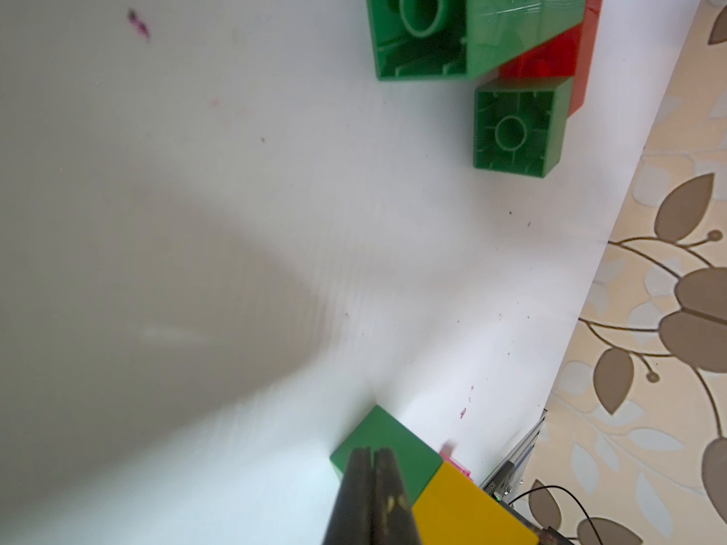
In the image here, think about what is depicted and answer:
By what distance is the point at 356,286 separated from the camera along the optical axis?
0.386 feet

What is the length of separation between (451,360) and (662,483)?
60.0 centimetres

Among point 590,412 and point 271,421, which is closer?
point 271,421

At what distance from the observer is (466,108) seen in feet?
0.443

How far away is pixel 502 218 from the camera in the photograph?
0.191m

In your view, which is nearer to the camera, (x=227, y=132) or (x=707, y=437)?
(x=227, y=132)

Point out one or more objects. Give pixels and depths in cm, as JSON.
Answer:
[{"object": "small green brick", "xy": [512, 128], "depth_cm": 13.6}]

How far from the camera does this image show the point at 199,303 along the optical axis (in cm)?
8.0

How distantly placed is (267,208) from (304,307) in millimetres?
32

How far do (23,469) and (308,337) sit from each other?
0.220ft

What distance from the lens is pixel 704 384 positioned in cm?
49.0

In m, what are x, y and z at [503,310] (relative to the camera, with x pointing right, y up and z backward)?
(0.105, -0.027, -0.244)

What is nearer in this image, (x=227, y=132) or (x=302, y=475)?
(x=227, y=132)

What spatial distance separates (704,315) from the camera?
0.494m

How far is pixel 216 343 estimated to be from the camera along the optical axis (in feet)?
0.283

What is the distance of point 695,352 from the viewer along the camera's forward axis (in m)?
0.499

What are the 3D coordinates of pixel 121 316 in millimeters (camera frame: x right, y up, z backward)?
(-49, -8, -69)

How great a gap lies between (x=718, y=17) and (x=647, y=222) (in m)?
0.302
